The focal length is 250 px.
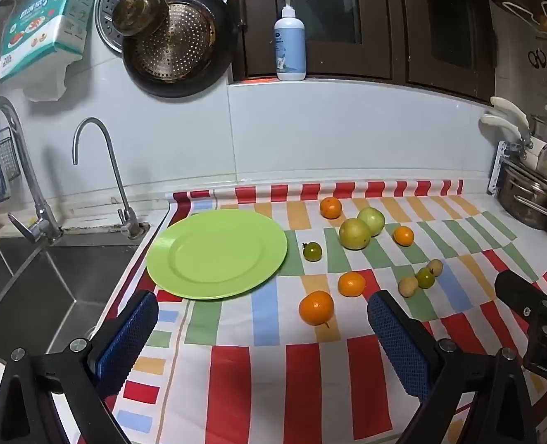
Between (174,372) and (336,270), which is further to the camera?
(336,270)

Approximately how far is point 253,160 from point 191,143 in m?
0.13

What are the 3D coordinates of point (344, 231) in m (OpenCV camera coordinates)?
(0.109, 0.014, 0.379)

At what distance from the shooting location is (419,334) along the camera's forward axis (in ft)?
0.23

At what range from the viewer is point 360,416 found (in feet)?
0.57

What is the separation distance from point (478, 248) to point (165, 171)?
0.66m

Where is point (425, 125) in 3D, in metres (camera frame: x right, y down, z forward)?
(0.353, -0.220, 0.478)

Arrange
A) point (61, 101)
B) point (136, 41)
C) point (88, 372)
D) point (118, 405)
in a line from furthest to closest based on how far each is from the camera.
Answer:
point (61, 101)
point (136, 41)
point (118, 405)
point (88, 372)

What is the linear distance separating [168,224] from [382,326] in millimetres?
465

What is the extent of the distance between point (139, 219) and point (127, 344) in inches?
19.74

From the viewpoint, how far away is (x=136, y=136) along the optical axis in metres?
0.46

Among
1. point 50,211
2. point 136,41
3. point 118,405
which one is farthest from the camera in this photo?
point 50,211

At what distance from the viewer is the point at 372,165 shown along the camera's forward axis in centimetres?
52.9

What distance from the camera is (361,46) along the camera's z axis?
44.5cm

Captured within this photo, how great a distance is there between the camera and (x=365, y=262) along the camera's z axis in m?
0.36

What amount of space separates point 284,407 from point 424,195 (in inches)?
21.85

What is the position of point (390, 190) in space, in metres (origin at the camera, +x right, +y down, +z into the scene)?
(0.266, -0.072, 0.533)

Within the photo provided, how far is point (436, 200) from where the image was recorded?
20.59 inches

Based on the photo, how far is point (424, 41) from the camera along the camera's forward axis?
42.2 centimetres

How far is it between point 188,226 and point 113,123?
0.29 m

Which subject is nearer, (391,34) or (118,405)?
(118,405)

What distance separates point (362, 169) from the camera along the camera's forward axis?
1.750 feet

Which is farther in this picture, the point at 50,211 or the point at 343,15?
the point at 50,211
